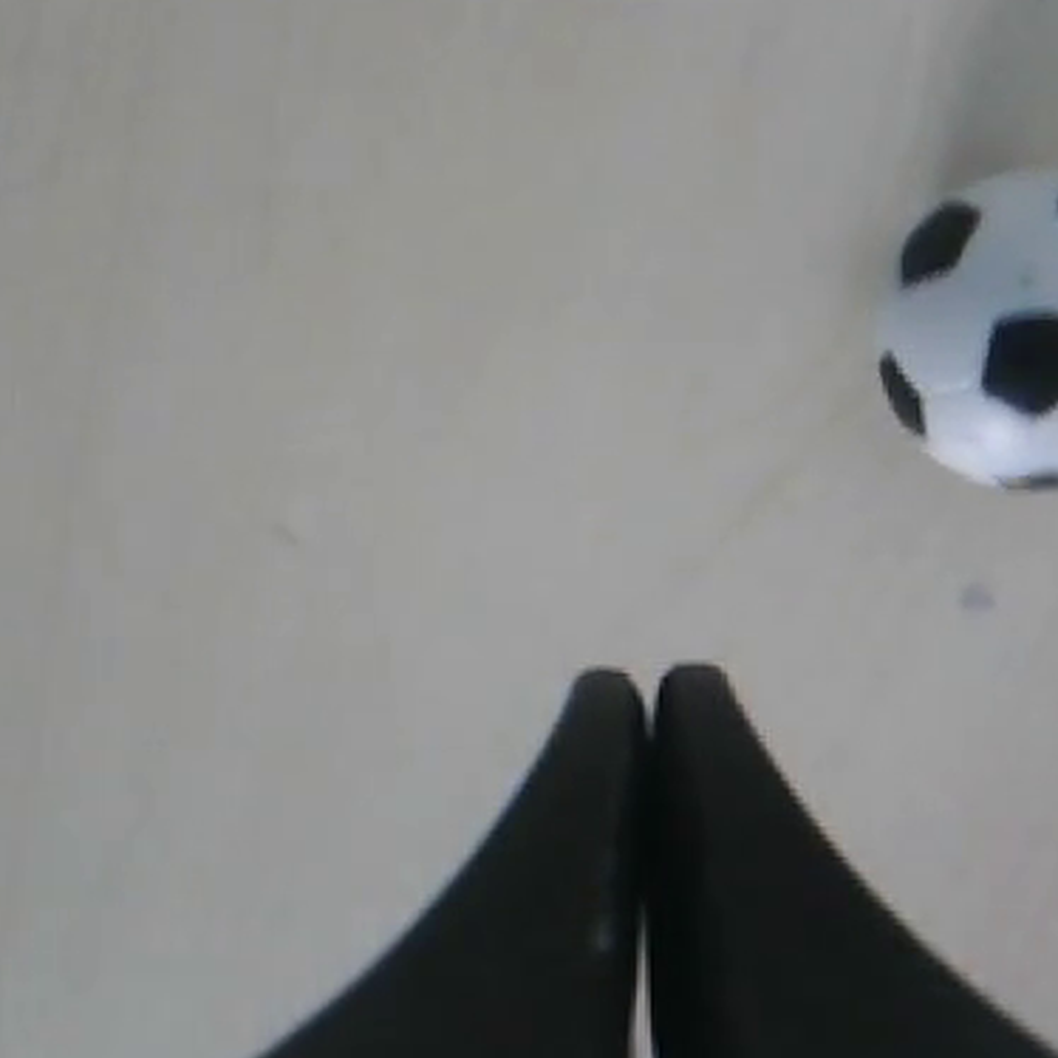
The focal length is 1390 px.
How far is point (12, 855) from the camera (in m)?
0.191
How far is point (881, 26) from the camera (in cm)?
16.5
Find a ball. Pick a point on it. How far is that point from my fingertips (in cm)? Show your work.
Where the fingertips would meet: pixel (657, 769), depth ≈ 12.0 cm
Ball: pixel (1031, 329), depth ≈ 14.0 cm
Ahead = object depth − fingertip depth = 14.0 − 12.0 = 2.0 cm
Right of the fingertips ≈ 3.7 cm
Down from the fingertips ≈ -3.9 cm
Straight-line distance = √(ahead² + right² + down²) = √(2.0² + 3.7² + (-3.9)²) = 5.7 cm
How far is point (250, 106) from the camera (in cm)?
16.4
